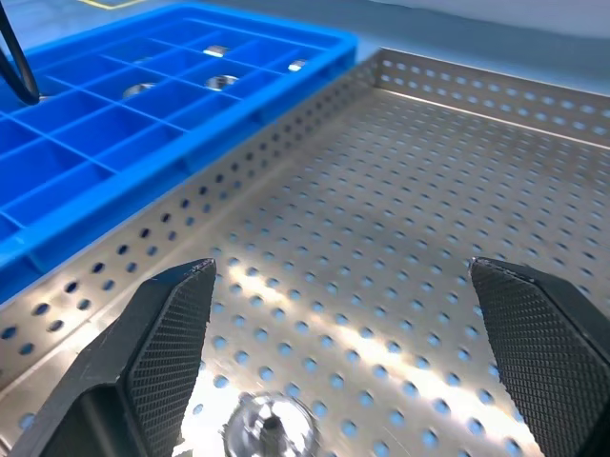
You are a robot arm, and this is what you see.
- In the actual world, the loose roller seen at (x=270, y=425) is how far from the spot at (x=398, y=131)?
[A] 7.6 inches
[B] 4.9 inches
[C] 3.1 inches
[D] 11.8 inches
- D
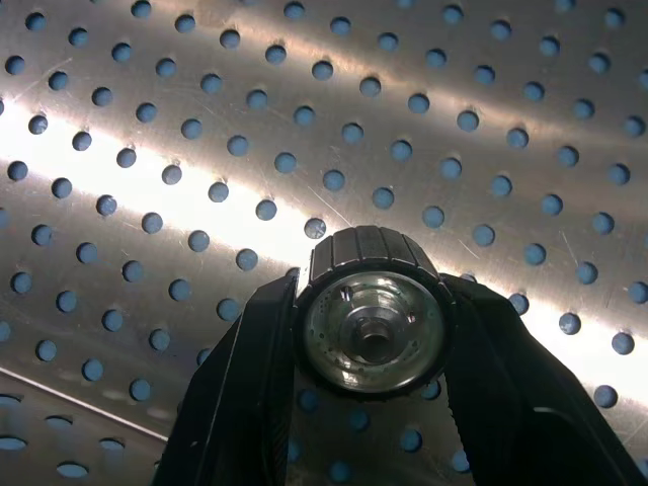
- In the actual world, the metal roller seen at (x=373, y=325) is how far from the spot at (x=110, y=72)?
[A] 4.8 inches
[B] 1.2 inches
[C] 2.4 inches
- A
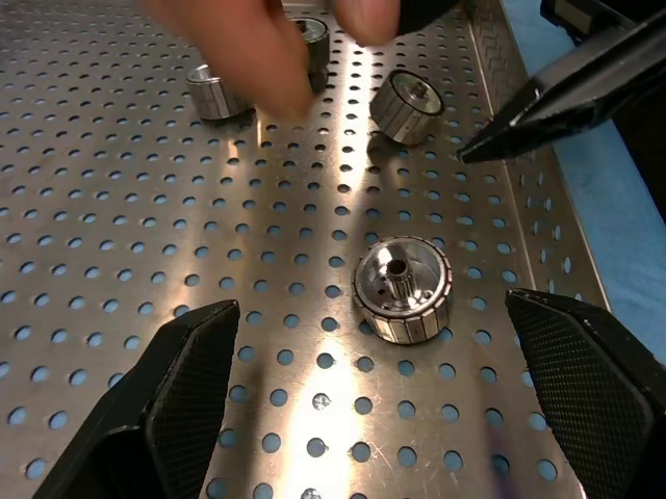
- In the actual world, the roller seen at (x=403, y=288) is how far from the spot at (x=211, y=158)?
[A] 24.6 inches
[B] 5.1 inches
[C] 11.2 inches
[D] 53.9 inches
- B
